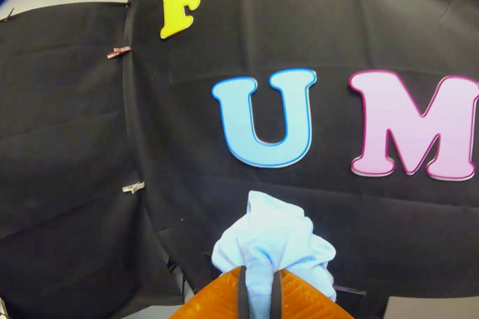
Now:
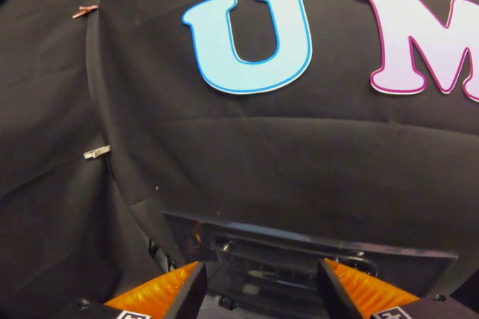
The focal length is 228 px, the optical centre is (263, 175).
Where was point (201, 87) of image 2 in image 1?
[227, 154]
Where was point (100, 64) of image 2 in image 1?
[137, 112]
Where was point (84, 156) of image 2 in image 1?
[122, 189]
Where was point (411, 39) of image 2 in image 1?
[388, 131]
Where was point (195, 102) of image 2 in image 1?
[221, 164]
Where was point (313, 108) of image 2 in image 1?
[308, 181]
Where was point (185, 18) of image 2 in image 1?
[215, 92]
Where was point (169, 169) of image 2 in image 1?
[196, 209]
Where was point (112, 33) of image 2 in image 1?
[149, 86]
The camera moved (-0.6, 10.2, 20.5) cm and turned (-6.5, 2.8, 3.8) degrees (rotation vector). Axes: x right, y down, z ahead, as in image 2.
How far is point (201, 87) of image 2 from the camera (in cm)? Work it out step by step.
Same point in image 1: (227, 154)
Lens distortion: too large to triangulate
Depth ≈ 52.4 cm
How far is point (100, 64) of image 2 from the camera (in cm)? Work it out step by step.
Same point in image 1: (137, 112)
Lens distortion: too large to triangulate
Depth ≈ 58.5 cm
